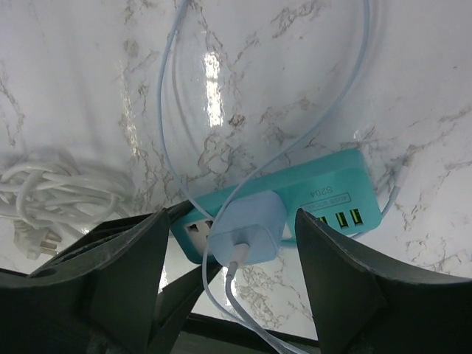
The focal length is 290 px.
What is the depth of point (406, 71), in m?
0.172
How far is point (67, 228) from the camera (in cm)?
31.8
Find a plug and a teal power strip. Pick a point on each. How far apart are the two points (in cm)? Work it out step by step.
Plug: at (253, 220), depth ≈ 16.9 cm
Teal power strip: at (332, 187), depth ≈ 18.9 cm
Offset across the image ≈ 5.6 cm
Depth offset = 18.9 - 16.9 = 2.0 cm
Straight-line distance = √(offset across the image² + depth offset²) = √(5.6² + 2.0²) = 5.9 cm
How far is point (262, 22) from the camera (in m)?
0.183
